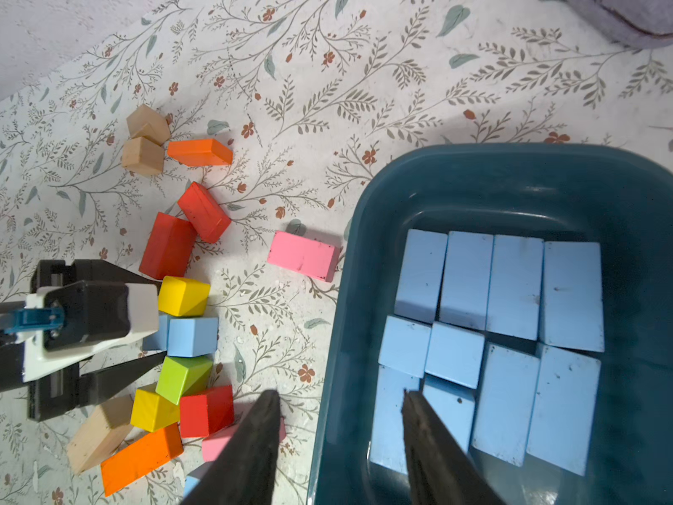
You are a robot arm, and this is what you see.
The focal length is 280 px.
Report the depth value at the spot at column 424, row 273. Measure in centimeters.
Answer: About 20.1 cm.
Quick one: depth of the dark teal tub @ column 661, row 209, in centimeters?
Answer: About 13.5 cm.
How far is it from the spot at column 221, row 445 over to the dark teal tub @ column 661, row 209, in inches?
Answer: About 12.2 in.
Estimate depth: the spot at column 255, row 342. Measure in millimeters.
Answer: About 261 mm.
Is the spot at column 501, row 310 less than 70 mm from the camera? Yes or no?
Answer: No.
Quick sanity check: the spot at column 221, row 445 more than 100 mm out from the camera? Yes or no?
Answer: Yes.
